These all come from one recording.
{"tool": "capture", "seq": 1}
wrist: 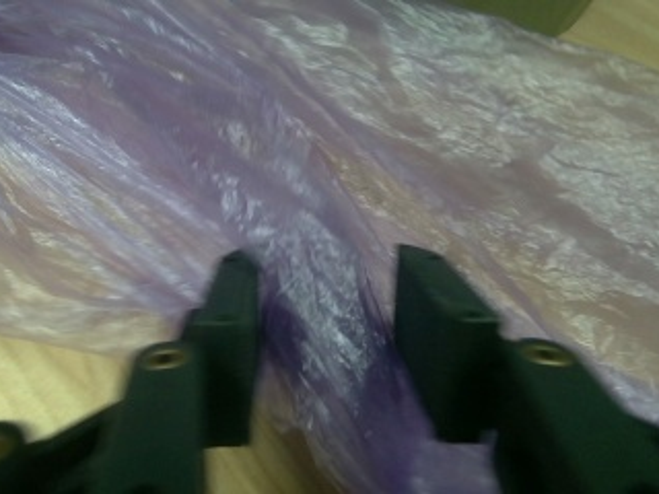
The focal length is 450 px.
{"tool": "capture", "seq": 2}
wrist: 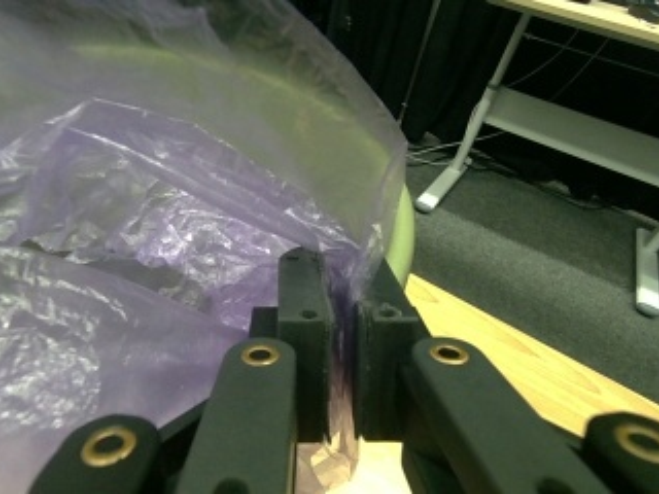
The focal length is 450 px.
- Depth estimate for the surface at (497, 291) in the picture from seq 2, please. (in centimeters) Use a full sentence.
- The surface at (497, 291) in the picture from seq 2 appears at a camera distance of 145.6 cm.
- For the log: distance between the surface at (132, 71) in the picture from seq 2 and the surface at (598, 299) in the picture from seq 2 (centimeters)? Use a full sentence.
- The Euclidean distance from the surface at (132, 71) in the picture from seq 2 to the surface at (598, 299) in the picture from seq 2 measures 166.8 cm.
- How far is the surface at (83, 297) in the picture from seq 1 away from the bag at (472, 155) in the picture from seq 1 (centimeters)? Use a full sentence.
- Taking depth into account, the surface at (83, 297) in the picture from seq 1 and the bag at (472, 155) in the picture from seq 1 are 11.6 cm apart.
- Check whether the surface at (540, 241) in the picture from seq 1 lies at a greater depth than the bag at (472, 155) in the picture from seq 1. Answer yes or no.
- no
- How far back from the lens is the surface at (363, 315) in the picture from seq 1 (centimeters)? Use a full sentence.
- As far as I can tell, the surface at (363, 315) in the picture from seq 1 is 9.8 cm from the camera.
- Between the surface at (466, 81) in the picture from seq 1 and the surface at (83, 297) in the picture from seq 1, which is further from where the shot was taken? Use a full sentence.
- Comparing how far the surface at (83, 297) in the picture from seq 1 and the surface at (466, 81) in the picture from seq 1 are from the camera, the farther is the surface at (466, 81) in the picture from seq 1.
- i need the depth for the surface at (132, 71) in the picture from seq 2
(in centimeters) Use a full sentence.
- Along the camera's viewing axis, the surface at (132, 71) in the picture from seq 2 is 16.1 cm out.
